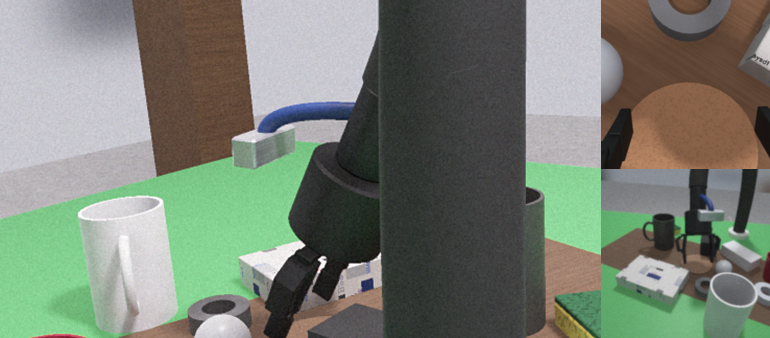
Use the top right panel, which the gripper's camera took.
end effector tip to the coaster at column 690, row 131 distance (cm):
2.2
